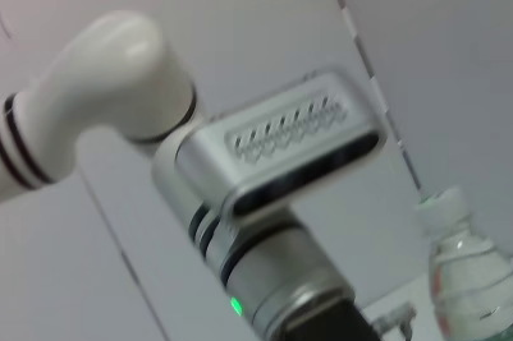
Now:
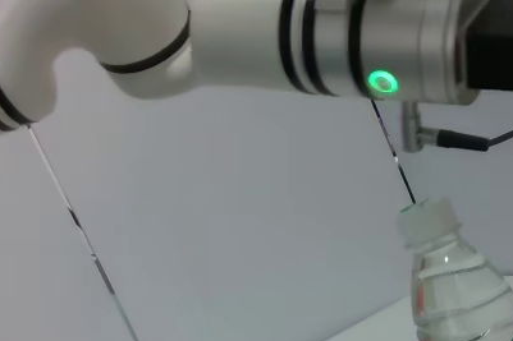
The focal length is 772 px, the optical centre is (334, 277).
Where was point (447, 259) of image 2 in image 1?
[460, 245]
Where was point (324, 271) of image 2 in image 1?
[335, 256]
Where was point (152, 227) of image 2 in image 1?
[173, 219]
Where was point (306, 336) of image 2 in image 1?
hidden
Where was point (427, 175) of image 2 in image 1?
[431, 163]
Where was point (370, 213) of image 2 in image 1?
[377, 201]
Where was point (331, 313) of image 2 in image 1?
hidden
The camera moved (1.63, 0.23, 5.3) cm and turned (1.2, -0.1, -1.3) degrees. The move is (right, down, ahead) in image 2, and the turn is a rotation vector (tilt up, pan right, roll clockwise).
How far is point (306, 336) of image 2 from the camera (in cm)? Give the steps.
In image 1: hidden, so can't triangulate
Depth by eye ≈ 101.6 cm
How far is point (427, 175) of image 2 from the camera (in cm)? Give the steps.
In image 1: (431, 163)
Lens distortion: small
Without the rotation = (431, 163) rotated by (-1.2, 0.1, 1.3) degrees = (434, 182)
Parallax in x = 434 - 427 = 7 px, too small to triangulate
Depth by eye ≈ 100.0 cm
